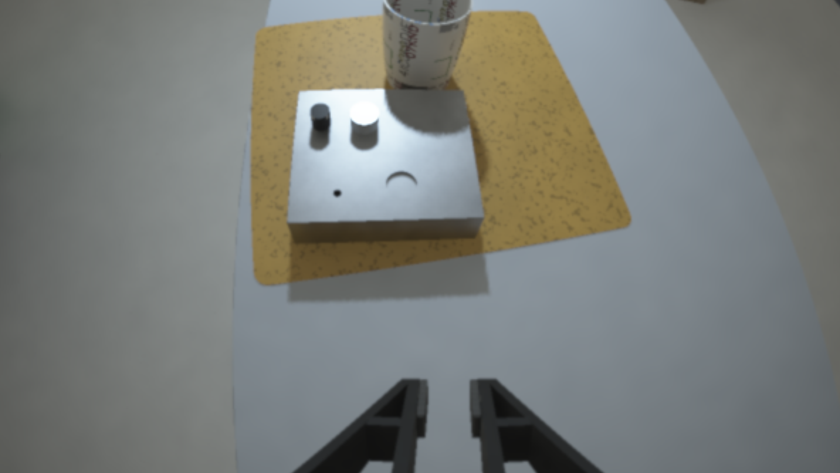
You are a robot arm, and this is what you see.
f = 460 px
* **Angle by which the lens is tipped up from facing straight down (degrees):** 25°
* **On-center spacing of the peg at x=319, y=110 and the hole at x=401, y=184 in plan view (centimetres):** 10.6cm
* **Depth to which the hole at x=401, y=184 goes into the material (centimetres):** 0.3cm
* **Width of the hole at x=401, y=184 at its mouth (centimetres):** 2.9cm
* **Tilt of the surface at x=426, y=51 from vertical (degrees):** 2°
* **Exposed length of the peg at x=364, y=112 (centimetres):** 1.7cm
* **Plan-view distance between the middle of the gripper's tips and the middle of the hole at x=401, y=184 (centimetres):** 20.9cm
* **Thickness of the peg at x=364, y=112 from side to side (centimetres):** 2.8cm
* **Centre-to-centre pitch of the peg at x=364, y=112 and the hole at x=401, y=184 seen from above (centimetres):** 7.9cm
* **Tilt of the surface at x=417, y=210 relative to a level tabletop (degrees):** 0°
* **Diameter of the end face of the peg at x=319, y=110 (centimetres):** 2.0cm
